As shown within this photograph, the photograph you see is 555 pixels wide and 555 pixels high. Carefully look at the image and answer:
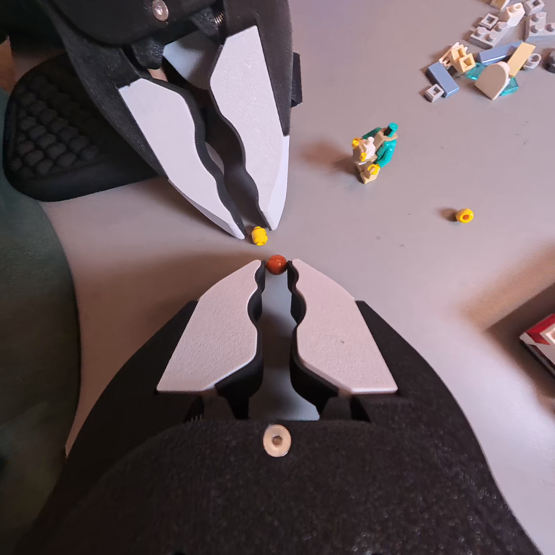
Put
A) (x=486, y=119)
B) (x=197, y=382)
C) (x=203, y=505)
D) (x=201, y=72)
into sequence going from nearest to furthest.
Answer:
(x=203, y=505), (x=197, y=382), (x=201, y=72), (x=486, y=119)

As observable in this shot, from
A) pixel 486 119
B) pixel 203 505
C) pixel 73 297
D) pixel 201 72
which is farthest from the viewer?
pixel 73 297

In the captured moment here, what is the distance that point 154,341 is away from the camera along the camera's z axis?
0.254 ft

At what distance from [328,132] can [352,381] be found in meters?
0.165

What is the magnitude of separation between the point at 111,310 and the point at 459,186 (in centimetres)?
25.4

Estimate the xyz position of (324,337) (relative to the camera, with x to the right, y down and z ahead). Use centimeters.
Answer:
(1.6, 2.0, 7.9)

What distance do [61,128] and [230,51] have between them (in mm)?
178

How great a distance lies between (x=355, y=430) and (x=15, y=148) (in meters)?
0.309

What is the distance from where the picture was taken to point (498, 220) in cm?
13.6

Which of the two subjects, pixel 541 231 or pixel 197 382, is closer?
pixel 197 382

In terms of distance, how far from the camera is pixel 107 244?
0.187 metres

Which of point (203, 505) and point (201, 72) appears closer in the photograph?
point (203, 505)

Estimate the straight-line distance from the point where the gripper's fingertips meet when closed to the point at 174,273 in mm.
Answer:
81

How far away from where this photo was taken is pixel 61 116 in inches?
7.44

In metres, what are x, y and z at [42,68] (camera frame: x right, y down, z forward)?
(-0.202, -0.180, 0.200)

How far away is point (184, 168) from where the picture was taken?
12.5cm

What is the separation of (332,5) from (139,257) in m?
0.241

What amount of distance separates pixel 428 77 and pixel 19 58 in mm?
379

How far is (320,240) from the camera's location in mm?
154

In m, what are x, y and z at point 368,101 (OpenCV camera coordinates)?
(0.063, -0.121, 0.161)

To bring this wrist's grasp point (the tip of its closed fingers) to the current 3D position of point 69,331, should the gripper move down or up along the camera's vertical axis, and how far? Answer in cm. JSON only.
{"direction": "down", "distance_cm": 4.9}

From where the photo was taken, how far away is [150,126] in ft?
0.372

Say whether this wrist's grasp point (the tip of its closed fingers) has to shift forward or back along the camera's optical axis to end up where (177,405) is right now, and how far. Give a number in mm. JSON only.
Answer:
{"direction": "back", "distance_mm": 85}

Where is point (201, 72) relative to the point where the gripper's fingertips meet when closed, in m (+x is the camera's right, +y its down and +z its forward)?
(-0.037, -0.094, -0.028)

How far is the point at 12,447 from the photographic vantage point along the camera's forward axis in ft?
0.461

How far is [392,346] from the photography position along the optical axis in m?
0.076
